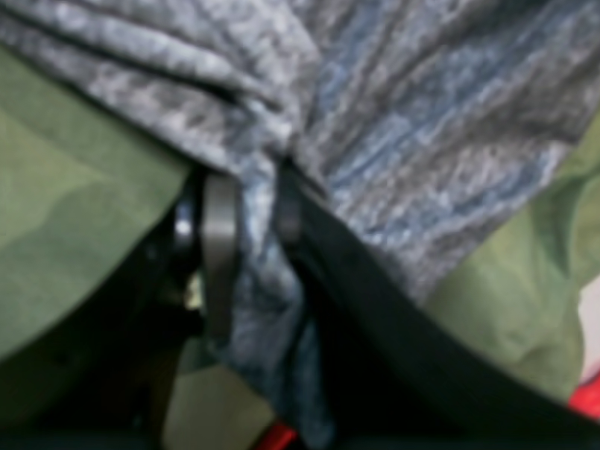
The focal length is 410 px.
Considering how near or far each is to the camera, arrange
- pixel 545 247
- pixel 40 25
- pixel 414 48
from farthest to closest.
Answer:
1. pixel 545 247
2. pixel 414 48
3. pixel 40 25

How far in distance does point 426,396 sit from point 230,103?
75 millimetres

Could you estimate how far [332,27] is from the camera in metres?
0.109

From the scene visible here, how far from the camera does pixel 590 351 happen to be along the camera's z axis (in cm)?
22.3

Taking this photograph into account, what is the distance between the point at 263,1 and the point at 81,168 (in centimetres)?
5.9

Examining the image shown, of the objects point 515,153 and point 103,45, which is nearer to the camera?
point 103,45

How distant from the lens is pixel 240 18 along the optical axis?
0.091m

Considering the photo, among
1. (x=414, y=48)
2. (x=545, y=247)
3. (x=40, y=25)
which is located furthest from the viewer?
(x=545, y=247)

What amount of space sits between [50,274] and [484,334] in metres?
0.137

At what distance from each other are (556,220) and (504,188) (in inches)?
2.47

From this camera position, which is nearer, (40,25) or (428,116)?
(40,25)

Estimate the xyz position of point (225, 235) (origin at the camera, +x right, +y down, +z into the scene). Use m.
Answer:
(-0.016, 0.002, 0.087)

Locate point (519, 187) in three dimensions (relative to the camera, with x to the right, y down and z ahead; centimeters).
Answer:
(6.4, -1.1, 12.9)

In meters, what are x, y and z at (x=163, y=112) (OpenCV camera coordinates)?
(-0.032, -0.026, 0.092)

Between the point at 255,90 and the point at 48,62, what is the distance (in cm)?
4.6

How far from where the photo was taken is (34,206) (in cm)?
9.2

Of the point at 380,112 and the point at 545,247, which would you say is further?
the point at 545,247

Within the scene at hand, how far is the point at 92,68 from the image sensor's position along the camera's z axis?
8.5 cm

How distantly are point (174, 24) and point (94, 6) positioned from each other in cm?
1.7

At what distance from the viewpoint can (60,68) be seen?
0.272 ft

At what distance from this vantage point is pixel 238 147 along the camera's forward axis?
9.8cm

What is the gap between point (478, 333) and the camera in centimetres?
14.8

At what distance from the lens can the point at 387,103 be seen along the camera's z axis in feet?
0.393
